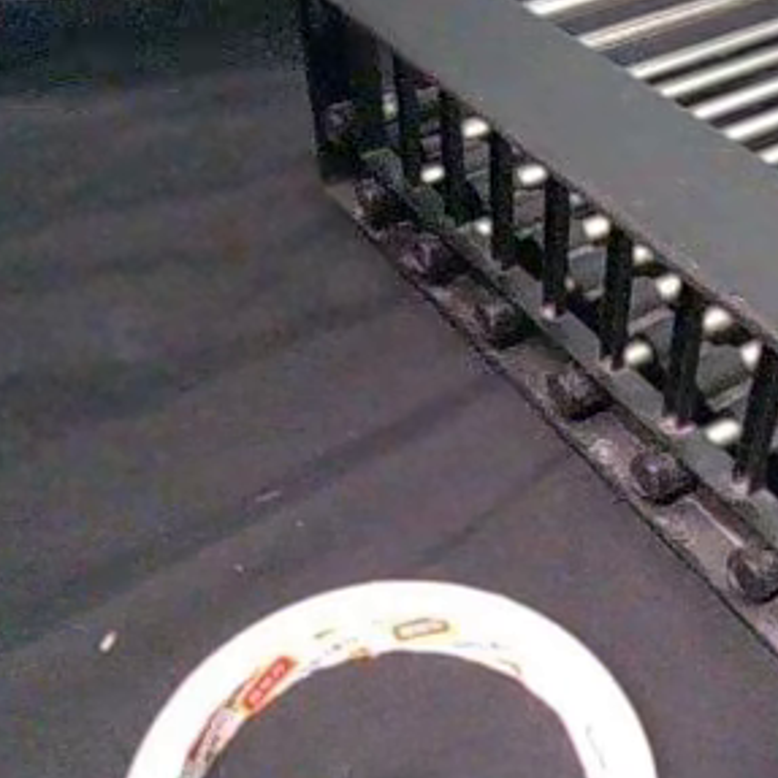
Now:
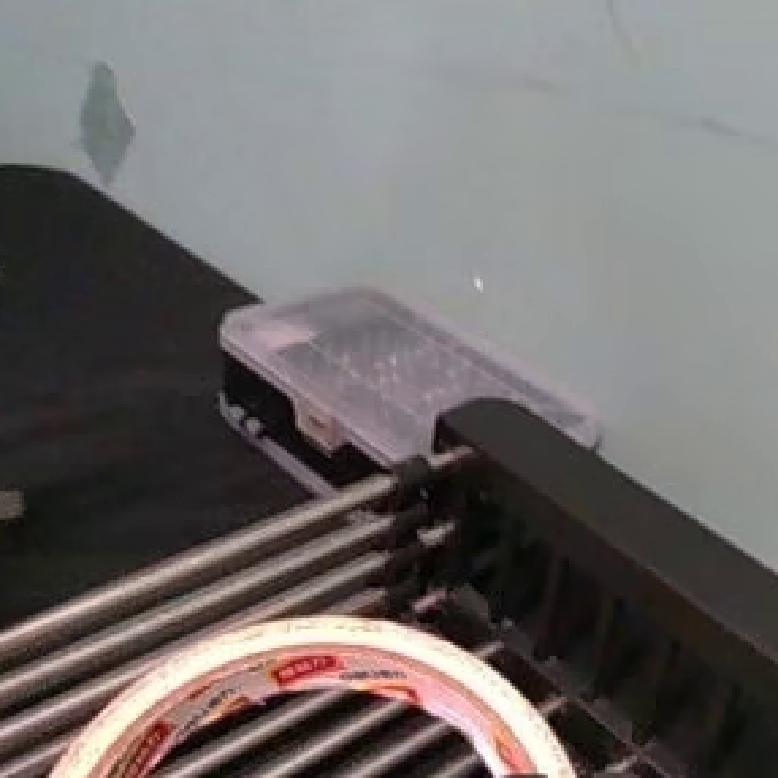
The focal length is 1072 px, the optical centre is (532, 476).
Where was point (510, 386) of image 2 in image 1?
out of view
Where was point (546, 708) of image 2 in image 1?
out of view
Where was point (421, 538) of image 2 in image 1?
out of view
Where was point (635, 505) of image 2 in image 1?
out of view
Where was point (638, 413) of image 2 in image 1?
out of view
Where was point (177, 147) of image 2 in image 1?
out of view
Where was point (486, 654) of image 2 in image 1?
out of view
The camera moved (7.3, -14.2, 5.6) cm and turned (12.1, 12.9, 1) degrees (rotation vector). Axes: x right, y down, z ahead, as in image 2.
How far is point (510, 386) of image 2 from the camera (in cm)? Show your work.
Match in image 1: out of view, so can't triangulate
Estimated depth: about 46.9 cm
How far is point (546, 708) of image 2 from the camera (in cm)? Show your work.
Match in image 1: out of view, so can't triangulate
Estimated depth: about 35.7 cm
